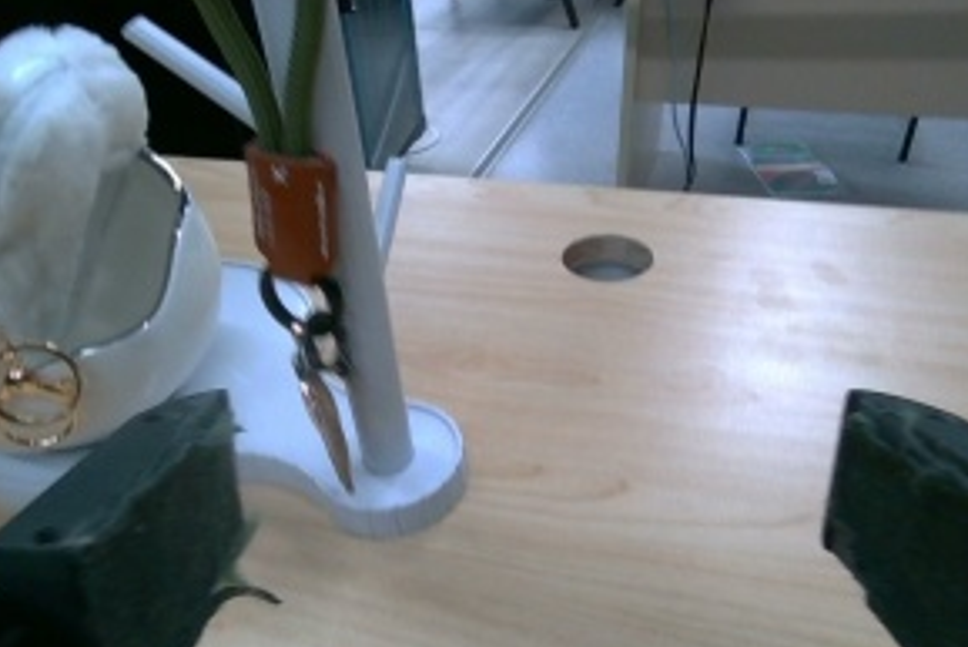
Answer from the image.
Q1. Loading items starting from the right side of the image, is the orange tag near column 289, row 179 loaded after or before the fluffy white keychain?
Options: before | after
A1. before

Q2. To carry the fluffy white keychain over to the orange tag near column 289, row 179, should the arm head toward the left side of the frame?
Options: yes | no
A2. no

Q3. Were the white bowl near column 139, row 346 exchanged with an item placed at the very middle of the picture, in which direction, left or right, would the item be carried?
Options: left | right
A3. left

